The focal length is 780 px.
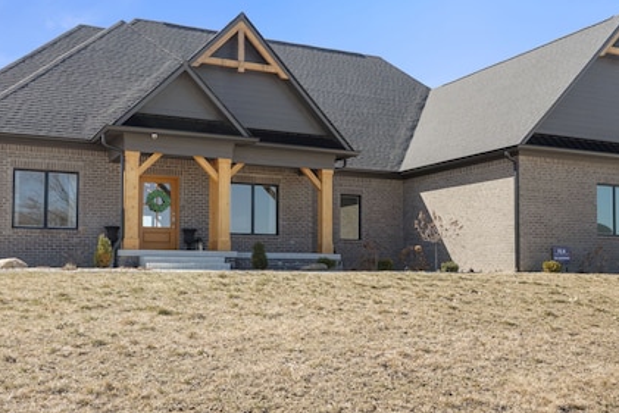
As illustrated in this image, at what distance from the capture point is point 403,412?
8070 mm

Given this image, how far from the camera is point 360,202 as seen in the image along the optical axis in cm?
2536

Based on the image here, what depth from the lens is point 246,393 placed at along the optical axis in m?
8.32

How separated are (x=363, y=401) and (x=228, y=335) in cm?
281

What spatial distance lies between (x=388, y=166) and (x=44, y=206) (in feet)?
35.8

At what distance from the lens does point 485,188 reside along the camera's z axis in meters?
22.6

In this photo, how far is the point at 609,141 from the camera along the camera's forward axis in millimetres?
23271

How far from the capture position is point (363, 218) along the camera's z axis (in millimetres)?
25230

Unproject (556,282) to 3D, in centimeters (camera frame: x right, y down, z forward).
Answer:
(540, 167, 1683)

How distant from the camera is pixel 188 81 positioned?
20806 millimetres

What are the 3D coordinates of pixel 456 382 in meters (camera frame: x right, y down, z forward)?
(1.74, 2.09, 9.10)

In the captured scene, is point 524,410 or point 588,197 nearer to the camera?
point 524,410

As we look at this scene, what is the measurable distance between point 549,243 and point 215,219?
9354mm

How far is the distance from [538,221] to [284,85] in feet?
27.5

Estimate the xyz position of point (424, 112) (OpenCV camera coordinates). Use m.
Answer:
(4.23, -3.47, 28.70)

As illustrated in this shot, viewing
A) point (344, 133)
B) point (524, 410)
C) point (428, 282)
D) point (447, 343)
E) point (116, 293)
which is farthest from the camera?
point (344, 133)

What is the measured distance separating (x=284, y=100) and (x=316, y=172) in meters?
2.34

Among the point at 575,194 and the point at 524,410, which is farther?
the point at 575,194

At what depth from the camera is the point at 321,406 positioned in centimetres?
808

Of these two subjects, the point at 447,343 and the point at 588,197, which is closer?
the point at 447,343

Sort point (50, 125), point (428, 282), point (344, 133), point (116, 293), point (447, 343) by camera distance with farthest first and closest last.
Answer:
point (344, 133) → point (50, 125) → point (428, 282) → point (116, 293) → point (447, 343)

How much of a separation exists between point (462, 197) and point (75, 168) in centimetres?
1117

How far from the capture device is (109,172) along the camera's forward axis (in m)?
20.9
